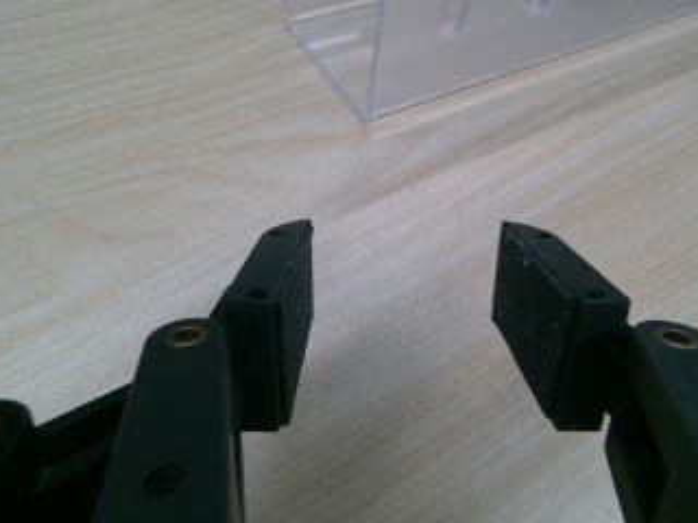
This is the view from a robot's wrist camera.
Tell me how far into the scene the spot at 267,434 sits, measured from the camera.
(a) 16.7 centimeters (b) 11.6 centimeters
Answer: b
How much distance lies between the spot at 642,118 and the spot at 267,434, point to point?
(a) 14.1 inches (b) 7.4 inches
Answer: b
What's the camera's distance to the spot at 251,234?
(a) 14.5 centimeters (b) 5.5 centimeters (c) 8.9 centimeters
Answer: a
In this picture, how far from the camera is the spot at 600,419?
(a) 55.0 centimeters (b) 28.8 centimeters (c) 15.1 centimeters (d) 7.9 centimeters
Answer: d
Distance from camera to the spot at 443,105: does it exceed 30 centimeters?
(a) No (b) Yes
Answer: a
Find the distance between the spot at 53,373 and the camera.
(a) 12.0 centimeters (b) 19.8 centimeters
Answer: a
